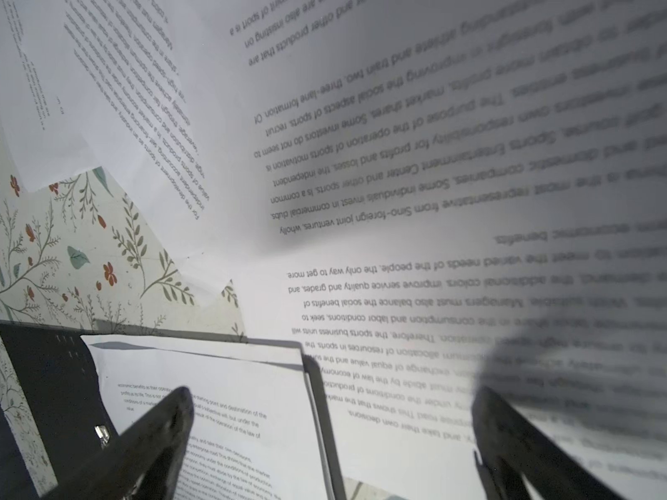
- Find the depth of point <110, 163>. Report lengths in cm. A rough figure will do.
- 17 cm.
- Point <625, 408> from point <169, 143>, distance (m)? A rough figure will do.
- 0.20 m.
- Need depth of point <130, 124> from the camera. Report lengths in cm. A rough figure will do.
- 15 cm.
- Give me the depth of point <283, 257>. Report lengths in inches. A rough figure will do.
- 5 in.
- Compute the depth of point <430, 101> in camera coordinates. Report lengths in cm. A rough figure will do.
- 9 cm.
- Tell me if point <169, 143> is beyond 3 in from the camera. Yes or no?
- Yes.
